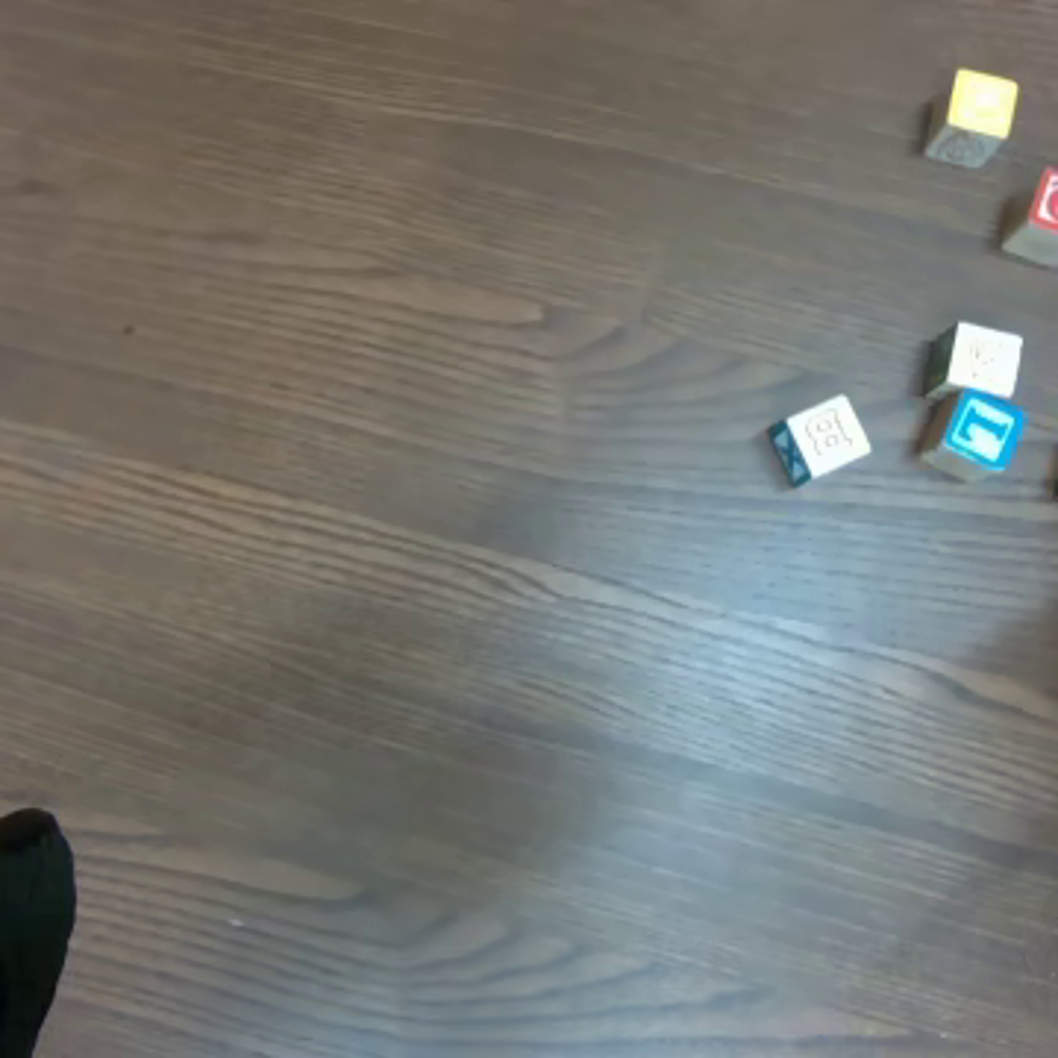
- How about the lettered block seen at (974, 116), does it exceed 5.5 cm across?
A. No
B. Yes
- A
- What depth does the camera see the lettered block seen at (974, 116) at?
A. 12.4 cm
B. 45.0 cm
C. 29.3 cm
D. 19.1 cm
- B
- Estimate depth: the small pale block seen at (818, 439).
A. 42.8 cm
B. 29.7 cm
C. 61.8 cm
D. 89.1 cm
- A
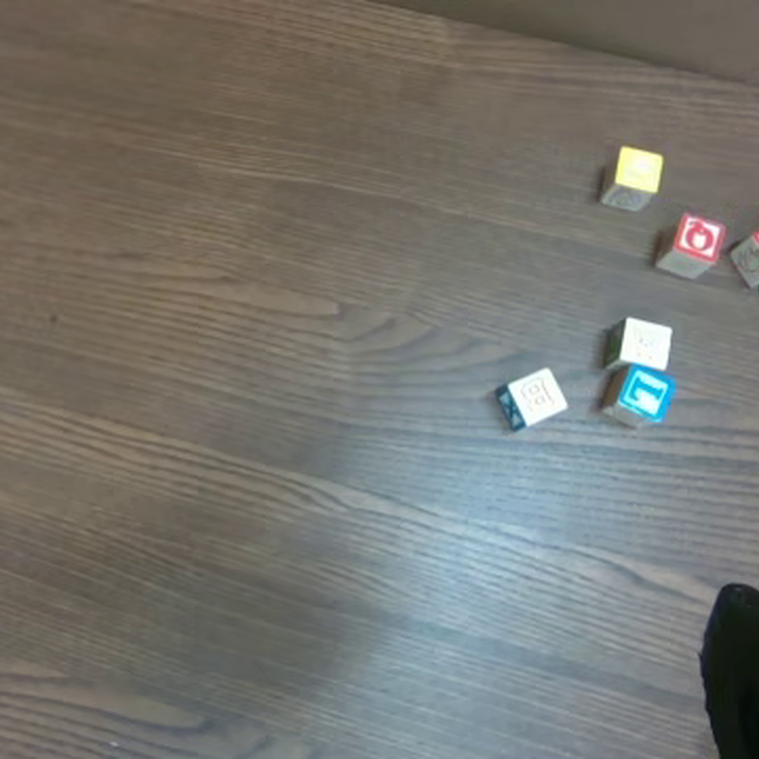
- What depth does the camera see the small pale block seen at (639, 338) at?
A. 83.2 cm
B. 24.2 cm
C. 13.0 cm
D. 44.9 cm
- D
- Estimate depth: the lettered block seen at (692, 251).
A. 46.3 cm
B. 96.3 cm
- A
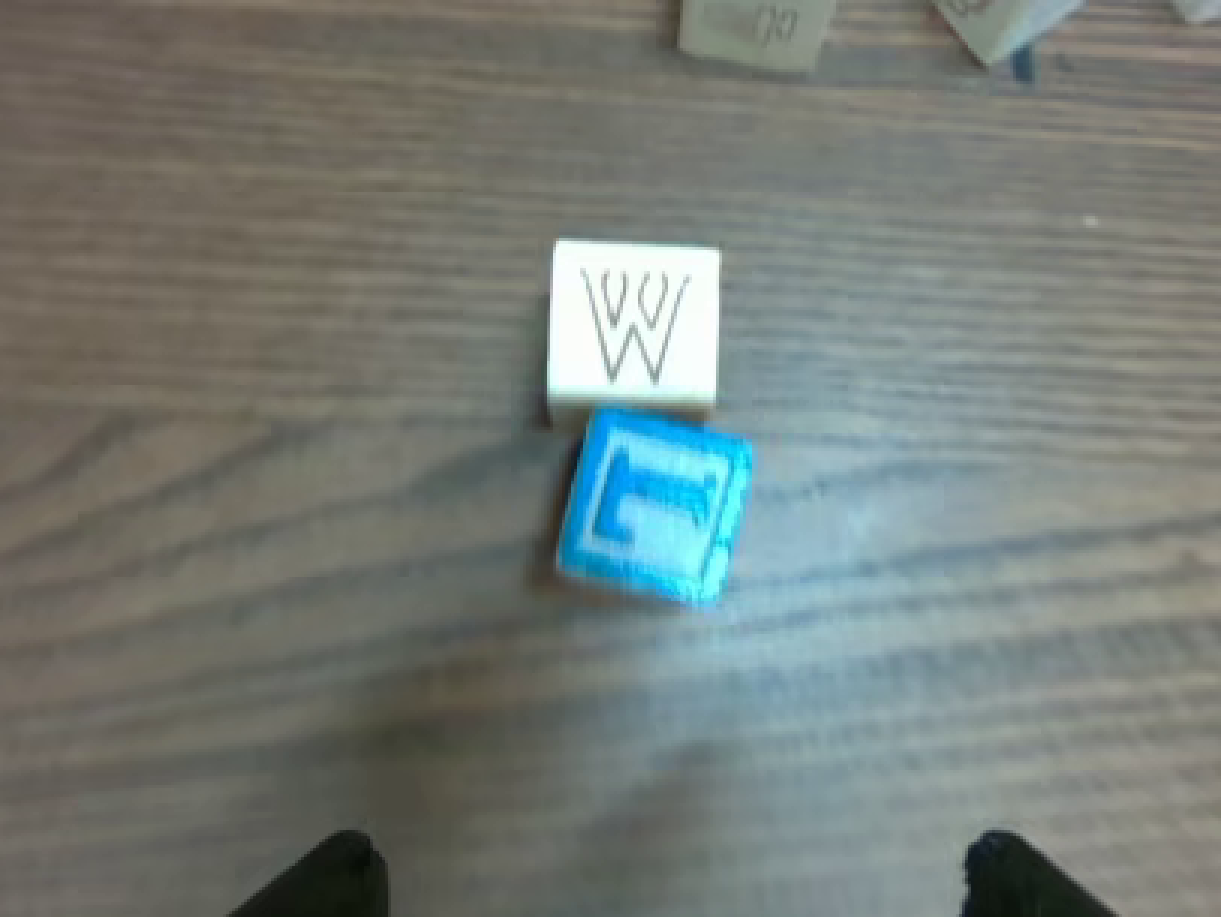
- What depth does the camera see the small pale block seen at (633, 290) at?
A. 17.6 cm
B. 9.1 cm
- A
- Estimate depth: the blue-faced block seen at (660, 497).
A. 30.8 cm
B. 17.3 cm
- B
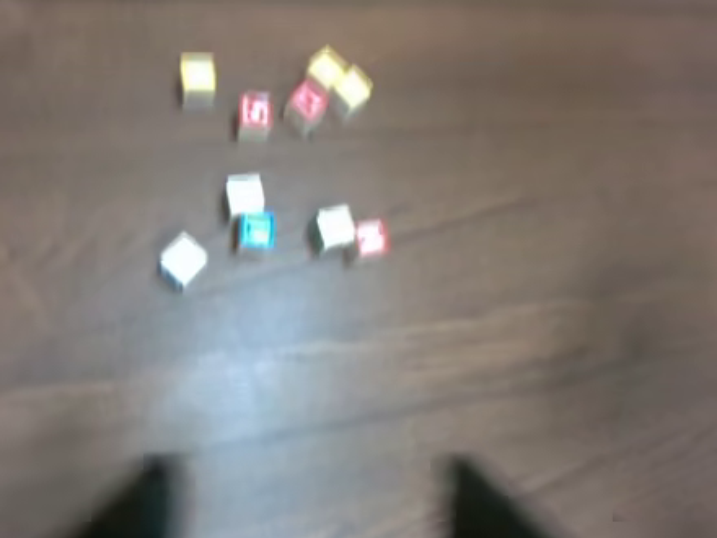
- What depth does the camera see the whitish block seen at (334, 220) at?
A. 73.2 cm
B. 49.3 cm
- B
- Estimate depth: the small pale block seen at (186, 258).
A. 5.2 cm
B. 10.7 cm
C. 21.9 cm
D. 45.0 cm
- D
